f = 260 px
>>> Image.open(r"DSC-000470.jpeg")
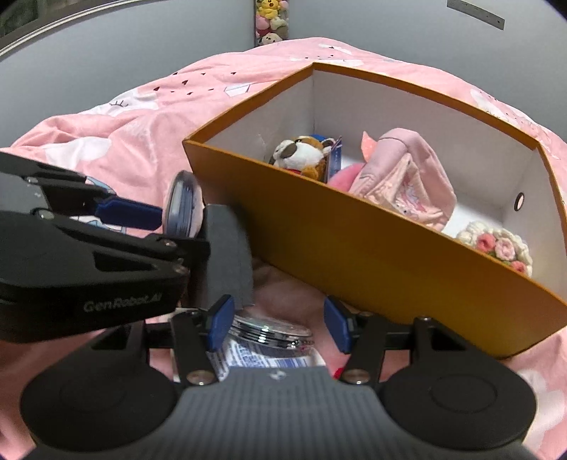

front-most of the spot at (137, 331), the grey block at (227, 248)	The spot at (137, 331).
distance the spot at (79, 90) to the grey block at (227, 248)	54.0 in.
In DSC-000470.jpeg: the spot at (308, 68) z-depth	10.9 in.
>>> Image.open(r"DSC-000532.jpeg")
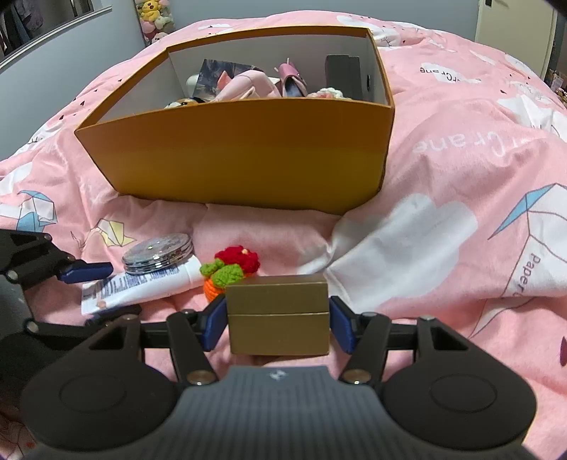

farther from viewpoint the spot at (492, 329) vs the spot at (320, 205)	The spot at (320, 205).
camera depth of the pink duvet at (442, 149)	6.8 in.
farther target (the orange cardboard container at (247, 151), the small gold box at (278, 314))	The orange cardboard container.
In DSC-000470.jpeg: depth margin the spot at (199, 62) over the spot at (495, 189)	13.3 in.
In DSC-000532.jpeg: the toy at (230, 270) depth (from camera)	7.7 in.
